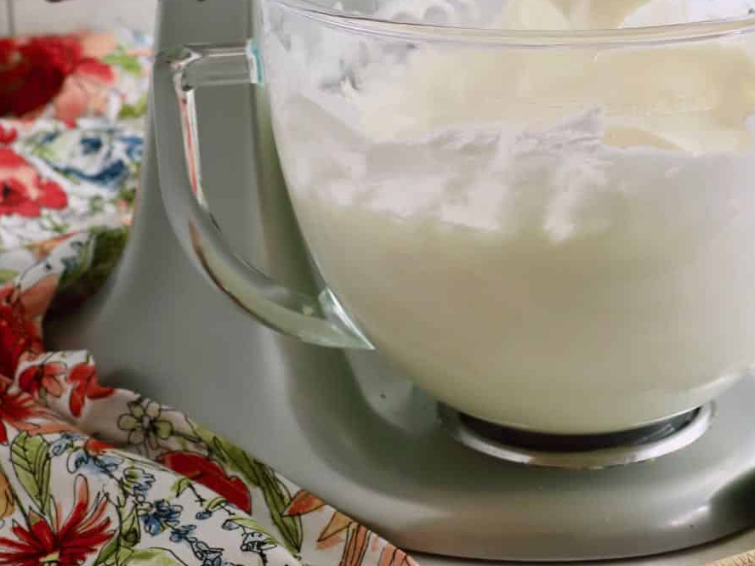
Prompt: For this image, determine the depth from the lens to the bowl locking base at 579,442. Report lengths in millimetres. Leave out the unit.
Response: 877

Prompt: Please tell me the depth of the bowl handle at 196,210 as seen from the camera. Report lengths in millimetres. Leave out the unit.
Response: 871

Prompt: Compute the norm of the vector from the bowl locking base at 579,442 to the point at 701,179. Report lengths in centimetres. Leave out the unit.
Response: 13.7

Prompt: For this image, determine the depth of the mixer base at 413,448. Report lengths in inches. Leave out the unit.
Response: 35.1

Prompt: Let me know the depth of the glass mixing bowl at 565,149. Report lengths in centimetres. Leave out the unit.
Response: 78.8

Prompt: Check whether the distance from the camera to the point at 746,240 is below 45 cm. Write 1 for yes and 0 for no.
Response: 0

